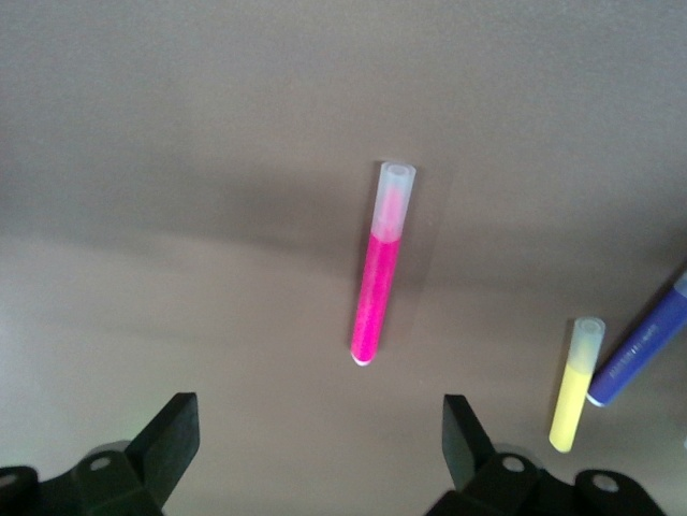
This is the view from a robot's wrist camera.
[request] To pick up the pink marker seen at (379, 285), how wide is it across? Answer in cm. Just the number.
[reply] 1.6
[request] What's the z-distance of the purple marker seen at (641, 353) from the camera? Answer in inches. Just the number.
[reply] 9.3
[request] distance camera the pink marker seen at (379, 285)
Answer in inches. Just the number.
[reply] 8.8
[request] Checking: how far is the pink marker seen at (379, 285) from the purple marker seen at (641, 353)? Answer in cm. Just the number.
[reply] 15.8
